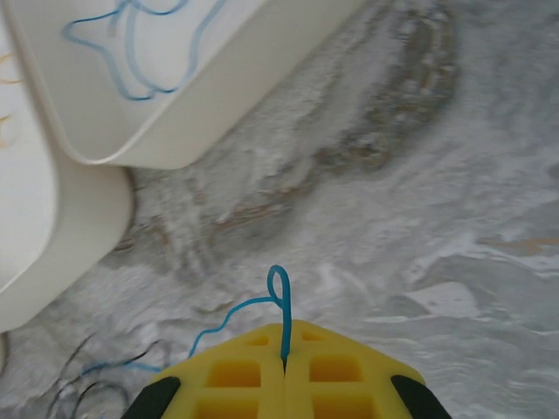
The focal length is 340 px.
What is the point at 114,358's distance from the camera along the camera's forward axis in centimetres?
30.6

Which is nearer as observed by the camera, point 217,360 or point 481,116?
point 217,360

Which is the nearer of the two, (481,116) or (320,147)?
(481,116)

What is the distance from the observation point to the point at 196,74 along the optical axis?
18.2cm

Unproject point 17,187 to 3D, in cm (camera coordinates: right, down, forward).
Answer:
(-30.1, -2.6, 38.6)

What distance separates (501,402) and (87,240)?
0.948 feet

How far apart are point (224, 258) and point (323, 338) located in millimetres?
187

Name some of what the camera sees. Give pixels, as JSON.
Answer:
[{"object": "blue cable", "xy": [287, 319]}]

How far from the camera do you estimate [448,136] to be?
0.638 ft

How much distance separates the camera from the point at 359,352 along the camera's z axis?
0.238 feet

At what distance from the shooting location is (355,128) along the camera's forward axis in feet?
0.719

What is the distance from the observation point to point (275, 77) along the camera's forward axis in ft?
0.746

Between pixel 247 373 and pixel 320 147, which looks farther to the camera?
pixel 320 147

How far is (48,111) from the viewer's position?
25.5 centimetres

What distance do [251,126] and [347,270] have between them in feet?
0.411

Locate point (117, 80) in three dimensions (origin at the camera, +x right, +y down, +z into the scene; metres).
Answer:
(-0.150, -0.119, 0.312)

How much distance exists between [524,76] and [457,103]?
1.32 inches

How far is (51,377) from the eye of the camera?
1.135ft
